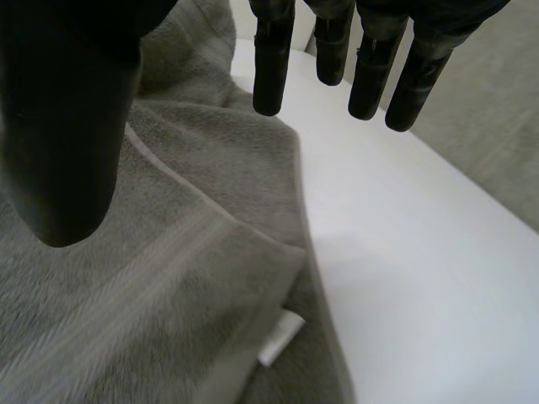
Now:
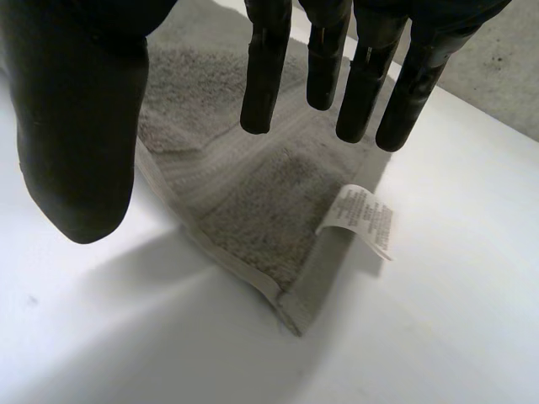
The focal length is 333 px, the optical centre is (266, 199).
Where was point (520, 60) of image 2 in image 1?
out of view
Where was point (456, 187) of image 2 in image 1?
out of view
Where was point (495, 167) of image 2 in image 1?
out of view
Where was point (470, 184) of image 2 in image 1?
out of view
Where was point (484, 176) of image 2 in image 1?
out of view
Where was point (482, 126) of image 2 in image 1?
out of view
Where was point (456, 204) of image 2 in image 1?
out of view
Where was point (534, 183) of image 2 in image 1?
out of view
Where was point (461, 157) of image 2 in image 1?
out of view
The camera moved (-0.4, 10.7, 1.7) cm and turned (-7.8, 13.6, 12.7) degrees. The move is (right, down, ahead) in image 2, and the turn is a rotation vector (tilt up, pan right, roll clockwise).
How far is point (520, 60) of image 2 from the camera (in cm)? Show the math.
In image 1: out of view, so can't triangulate
Depth ≈ 51.7 cm
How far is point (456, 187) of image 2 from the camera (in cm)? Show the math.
In image 1: out of view, so can't triangulate
Depth ≈ 38.3 cm
